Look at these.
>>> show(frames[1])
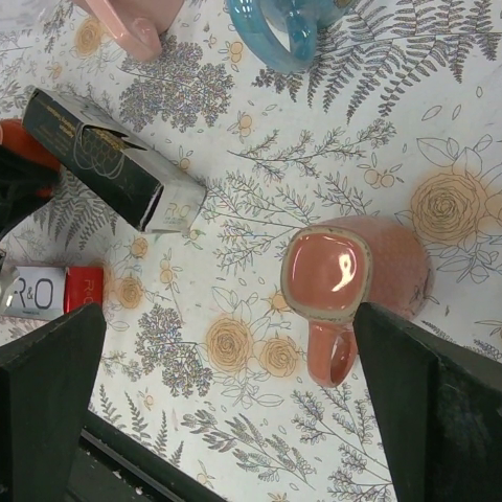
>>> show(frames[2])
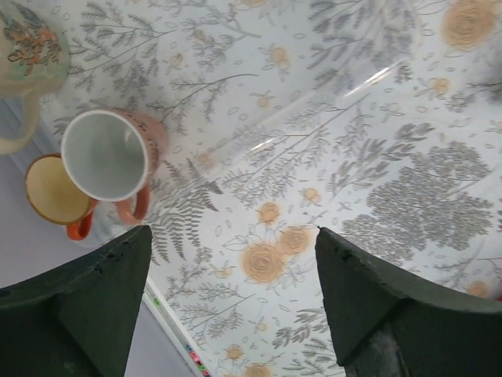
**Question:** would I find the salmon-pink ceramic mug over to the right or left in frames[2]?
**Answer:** left

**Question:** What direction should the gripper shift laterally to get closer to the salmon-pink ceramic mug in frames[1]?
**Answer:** right

